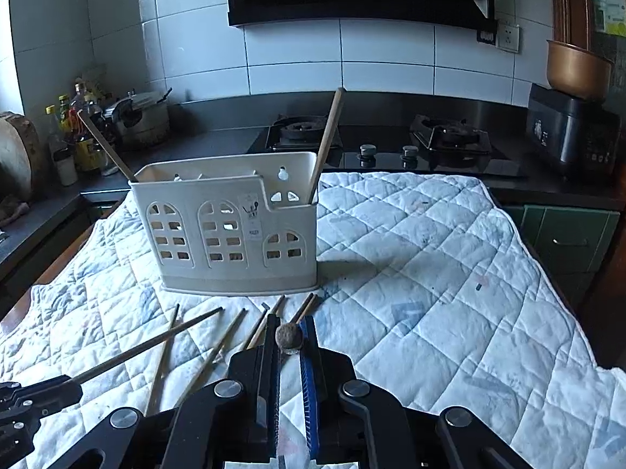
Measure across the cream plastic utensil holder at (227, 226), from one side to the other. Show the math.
Physical size ≈ 15.5 cm
Edges: (221, 157), (229, 294)
Apparent size = √((229 − 221)² + (294 − 157)²) = 137 px
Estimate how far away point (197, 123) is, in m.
1.161
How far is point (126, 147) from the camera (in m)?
1.036
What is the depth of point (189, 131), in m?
1.180
